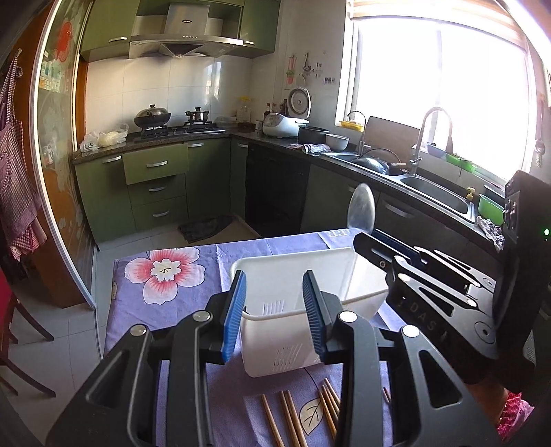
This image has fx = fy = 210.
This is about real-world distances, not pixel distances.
**Any idea how far point (x=343, y=110) is from point (x=293, y=377)? Roughly is fine. Tell me briefly.**
About 6ft.

**How far away from the viewer does point (x=301, y=77) sit? Roughly is fine. Tell me briefly.**
It's roughly 5ft from the lens.

**Guess how far point (x=435, y=217) is from the lens. Roughly is fine. Tell me briefly.**
Around 2ft.

**I'd like the distance from the camera to point (x=176, y=282). Roughly is fine. Tell me briefly.**
1ft, roughly.

**Point (x=173, y=100) — depth? Roughly is fine. Tell me briefly.**
It's 5ft away.

**Along the optical axis, what's the offset from point (x=293, y=377) to point (x=343, y=110)? Roughly is fine. Tell me briefly.**
About 4ft.

**How far is it from point (x=435, y=217) over to point (x=173, y=100)? Roughly is fine. Tell me briefly.**
My estimate is 7ft.

